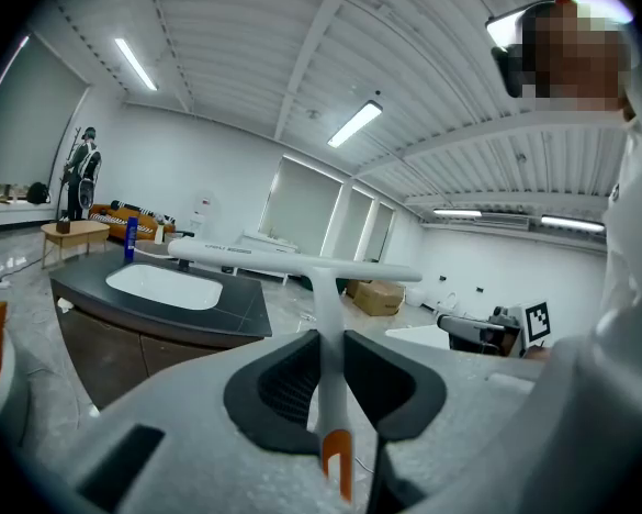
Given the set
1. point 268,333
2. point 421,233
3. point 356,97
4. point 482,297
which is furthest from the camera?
point 421,233

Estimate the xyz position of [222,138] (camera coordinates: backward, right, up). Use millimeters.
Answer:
(-2688, -2058, 2387)

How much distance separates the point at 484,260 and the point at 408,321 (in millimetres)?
2819

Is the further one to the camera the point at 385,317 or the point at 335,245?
the point at 335,245

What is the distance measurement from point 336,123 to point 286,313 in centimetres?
304.7

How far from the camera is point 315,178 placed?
3.69m

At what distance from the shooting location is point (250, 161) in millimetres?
3041

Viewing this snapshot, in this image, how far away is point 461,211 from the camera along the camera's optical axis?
2.98 metres

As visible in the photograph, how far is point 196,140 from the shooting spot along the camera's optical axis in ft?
8.19

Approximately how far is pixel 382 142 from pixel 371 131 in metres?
0.31

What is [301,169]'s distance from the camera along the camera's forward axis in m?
3.52

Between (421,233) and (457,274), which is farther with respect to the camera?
(421,233)

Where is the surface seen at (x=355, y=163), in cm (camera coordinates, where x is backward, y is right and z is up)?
(-345.5, 77.0, 217.2)

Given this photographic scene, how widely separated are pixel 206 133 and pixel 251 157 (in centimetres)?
111.1

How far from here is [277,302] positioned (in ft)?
8.03

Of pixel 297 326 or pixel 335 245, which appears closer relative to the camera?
pixel 297 326

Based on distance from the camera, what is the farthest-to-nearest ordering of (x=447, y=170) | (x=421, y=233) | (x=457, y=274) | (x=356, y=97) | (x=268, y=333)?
1. (x=421, y=233)
2. (x=457, y=274)
3. (x=447, y=170)
4. (x=356, y=97)
5. (x=268, y=333)

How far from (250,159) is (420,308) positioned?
19.328 ft

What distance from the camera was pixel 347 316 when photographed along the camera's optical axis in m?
2.66

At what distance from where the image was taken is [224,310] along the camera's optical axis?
0.54 m

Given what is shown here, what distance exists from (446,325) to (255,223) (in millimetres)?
3637

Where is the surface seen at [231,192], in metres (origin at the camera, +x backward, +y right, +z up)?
(-3.043, -1.847, 1.292)

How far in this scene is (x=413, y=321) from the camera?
10.506 feet
